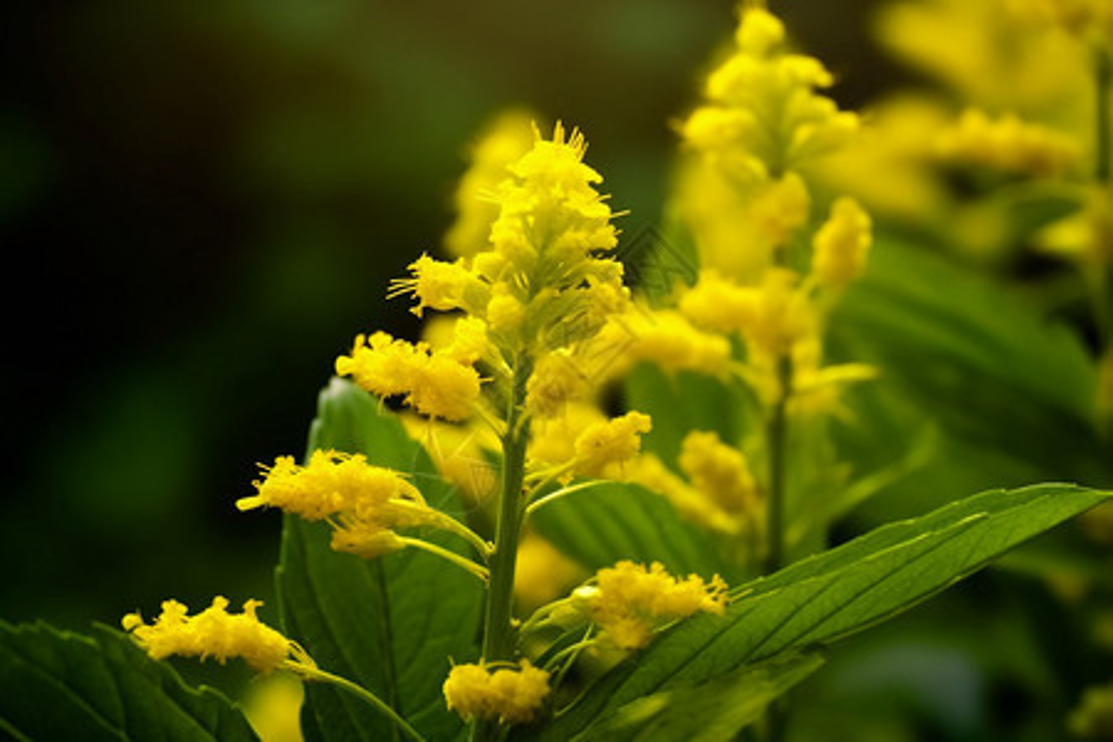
- Find the distance between the small yellow floret at pixel <213, 636> and the flower cluster at pixel <510, 293>. [centimetres] Reply in plain English.
- Close to 5.4 centimetres.
- depth from camera for the yellow flower at pixel <347, 500>
[centimetres] Reply in plain English.
- 29.9 centimetres, roughly.
- Which is farther from the spot the photo was taken from, the spot at pixel <720, 293> or the small yellow floret at pixel <213, 636>? Reply in plain English.
- The spot at pixel <720, 293> is further.
- Report the point-to-point distance between the spot at pixel <599, 312> and the yellow flower at pixel <347, 500>. [centimetres] Reply in plain English.
- Estimated: 3.8 centimetres.
- need distance the spot at pixel <864, 572> to the spot at pixel <720, 293>
[centimetres] Reply in plain English.
- Estimated: 9.1 centimetres.
- Is the spot at pixel <864, 572> in excess of 10 centimetres from the lens?
- yep
- What depth would a depth sensor at the camera report for the flower cluster at pixel <510, 293>? [centimetres] Reply in plain English.
- Depth: 30.1 centimetres.
- what is distance of the spot at pixel <782, 211> to the camera
[centimetres] Reply in plain English.
- 36.5 centimetres.
